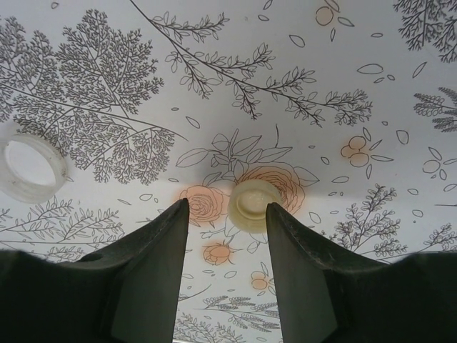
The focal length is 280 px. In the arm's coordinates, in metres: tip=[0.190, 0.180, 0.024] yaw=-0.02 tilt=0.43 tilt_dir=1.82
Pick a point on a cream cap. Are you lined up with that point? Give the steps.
Cream cap: pixel (255, 204)
Spot straight below the gripper: (229, 194)
Offset right in the image ~ 0.015 m
Offset up in the image ~ -0.004 m
Image right, in the arm's axes = (cos(yaw), sin(yaw)) = (cos(-0.02), sin(-0.02)) = (1.000, -0.020)
Image up, in the arm's axes = (-sin(yaw), cos(yaw)) = (0.020, 1.000)
Move = offset right * image right + offset up * image up = 0.015 * (1.000, -0.020) + (-0.004) * (0.020, 1.000) = (0.015, -0.004) m
New position = tip + move = (0.190, 0.180) + (0.015, -0.004) = (0.205, 0.176) m
Length of the move = sqrt(0.015**2 + (-0.004)**2) = 0.016 m
Lined up (within 0.02 m)? 0.016 < 0.02, so yes
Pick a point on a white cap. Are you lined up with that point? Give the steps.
White cap: pixel (28, 169)
Spot straight below the gripper: (229, 194)
Offset right in the image ~ -0.120 m
Offset up in the image ~ 0.010 m
Image right, in the arm's axes = (cos(yaw), sin(yaw)) = (cos(-0.02), sin(-0.02)) = (1.000, -0.020)
Image up, in the arm's axes = (-sin(yaw), cos(yaw)) = (0.020, 1.000)
Move = offset right * image right + offset up * image up = -0.120 * (1.000, -0.020) + 0.010 * (0.020, 1.000) = (-0.120, 0.012) m
New position = tip + move = (0.190, 0.180) + (-0.120, 0.012) = (0.070, 0.192) m
Length of the move = sqrt((-0.120)**2 + 0.012**2) = 0.121 m
Lined up (within 0.02 m)? 0.121 >= 0.02, so no
